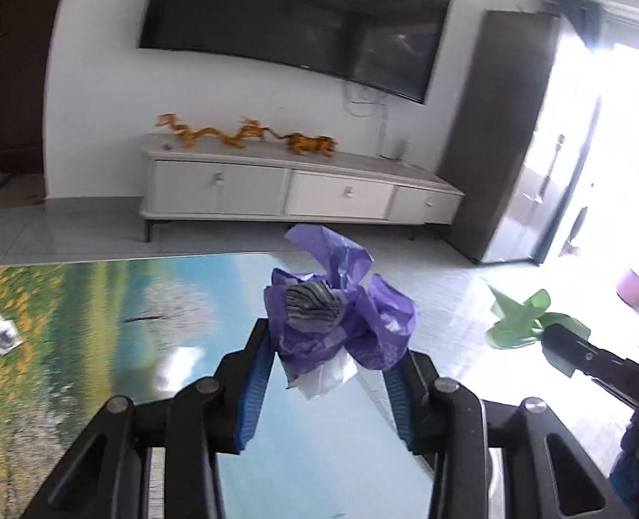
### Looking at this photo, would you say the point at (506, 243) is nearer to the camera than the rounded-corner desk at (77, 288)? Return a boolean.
false

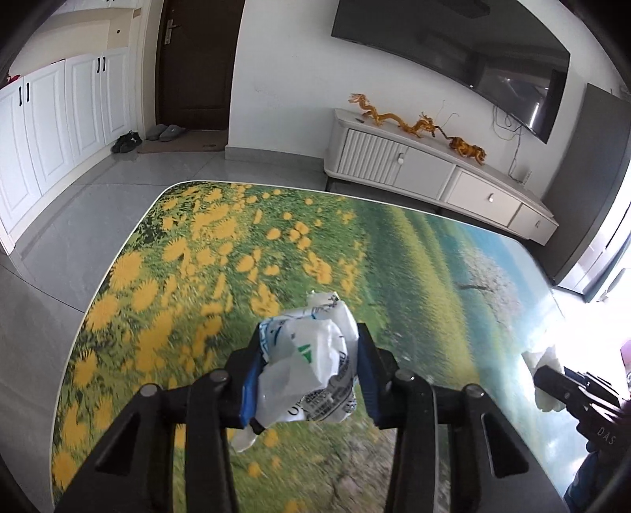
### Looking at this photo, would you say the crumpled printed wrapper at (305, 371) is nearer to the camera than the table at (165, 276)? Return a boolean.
true

